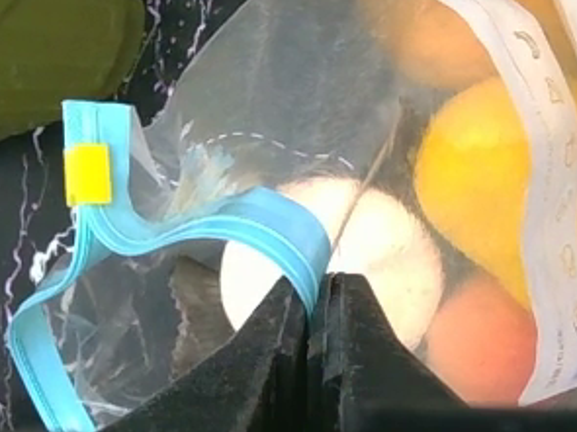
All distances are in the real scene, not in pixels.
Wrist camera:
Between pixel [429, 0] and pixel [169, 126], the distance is 7.1 centimetres.
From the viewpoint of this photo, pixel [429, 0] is 20.4 centimetres away.
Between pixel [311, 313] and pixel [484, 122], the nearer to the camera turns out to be pixel [311, 313].
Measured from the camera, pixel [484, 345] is 18.5 centimetres away.
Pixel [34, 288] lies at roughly 54.3 centimetres from the camera.
